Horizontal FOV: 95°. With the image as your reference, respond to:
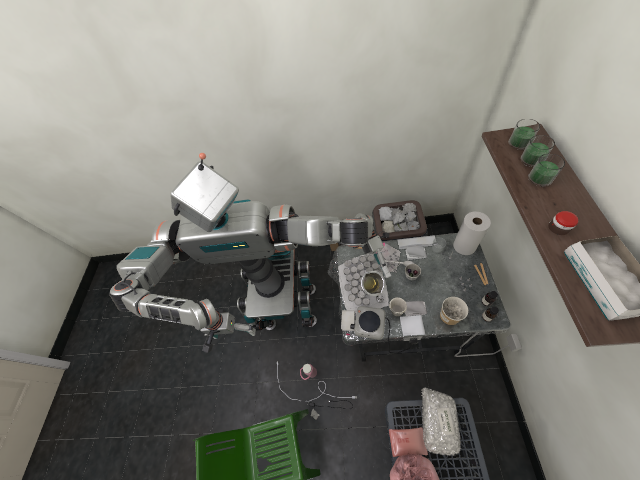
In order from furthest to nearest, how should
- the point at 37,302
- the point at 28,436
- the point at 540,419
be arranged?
1. the point at 37,302
2. the point at 28,436
3. the point at 540,419

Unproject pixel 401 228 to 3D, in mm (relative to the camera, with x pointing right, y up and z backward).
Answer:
(576, 81, -2062)

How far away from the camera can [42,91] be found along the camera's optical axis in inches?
57.43

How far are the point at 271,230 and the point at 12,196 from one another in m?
2.166

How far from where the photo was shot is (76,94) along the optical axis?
147.8 cm

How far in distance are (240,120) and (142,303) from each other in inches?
43.99

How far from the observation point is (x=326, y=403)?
197.1 cm

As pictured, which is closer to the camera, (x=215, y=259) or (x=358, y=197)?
(x=215, y=259)

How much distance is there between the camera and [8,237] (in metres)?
2.200

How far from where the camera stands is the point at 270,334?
7.477 ft

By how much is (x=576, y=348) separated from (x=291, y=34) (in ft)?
5.896

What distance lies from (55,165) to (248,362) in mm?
1840

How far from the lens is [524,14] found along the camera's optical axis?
4.112 ft

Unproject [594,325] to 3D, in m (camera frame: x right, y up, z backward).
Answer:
(0.777, -0.242, -0.827)

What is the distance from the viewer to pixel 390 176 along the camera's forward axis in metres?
2.060

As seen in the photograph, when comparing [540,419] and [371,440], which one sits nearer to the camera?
[540,419]

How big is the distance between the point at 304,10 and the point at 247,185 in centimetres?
113.3

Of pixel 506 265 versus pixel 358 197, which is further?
pixel 358 197

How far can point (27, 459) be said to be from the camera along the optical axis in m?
2.068

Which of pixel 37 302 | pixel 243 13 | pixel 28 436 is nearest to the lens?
pixel 243 13

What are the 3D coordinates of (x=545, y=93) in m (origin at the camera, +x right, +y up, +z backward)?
(0.934, 0.607, -1.209)

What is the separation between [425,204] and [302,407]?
1.757m

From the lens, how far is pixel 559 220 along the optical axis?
94.7 centimetres
